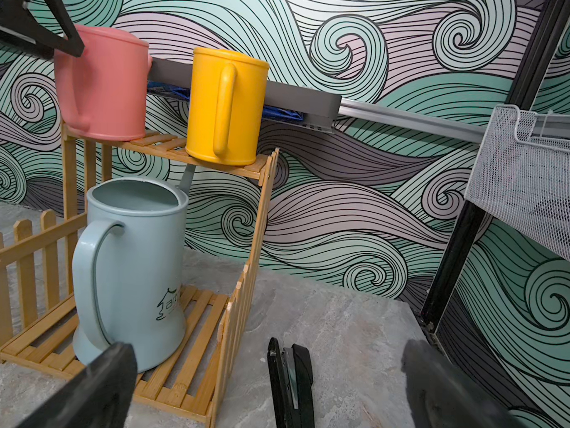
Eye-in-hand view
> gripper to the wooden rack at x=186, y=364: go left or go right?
Should be left.
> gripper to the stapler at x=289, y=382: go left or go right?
Should be right.
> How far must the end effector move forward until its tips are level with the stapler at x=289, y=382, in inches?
About 6.8 inches.
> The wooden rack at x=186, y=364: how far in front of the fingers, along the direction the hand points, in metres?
Looks like 0.180 metres.
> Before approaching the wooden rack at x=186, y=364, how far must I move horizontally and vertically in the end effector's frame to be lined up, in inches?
The gripper should go 4.2 inches to the left and 10.7 inches down.
